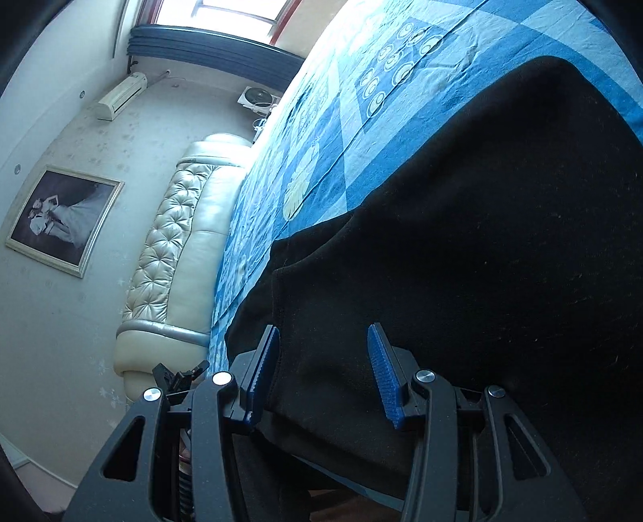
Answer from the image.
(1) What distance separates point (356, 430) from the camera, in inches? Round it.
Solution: 5 in
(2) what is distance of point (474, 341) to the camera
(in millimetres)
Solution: 81 mm
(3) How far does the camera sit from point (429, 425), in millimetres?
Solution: 52 mm
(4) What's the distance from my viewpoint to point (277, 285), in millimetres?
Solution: 217 mm
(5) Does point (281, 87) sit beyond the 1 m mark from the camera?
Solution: yes
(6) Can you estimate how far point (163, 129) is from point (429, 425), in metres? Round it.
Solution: 2.74 m
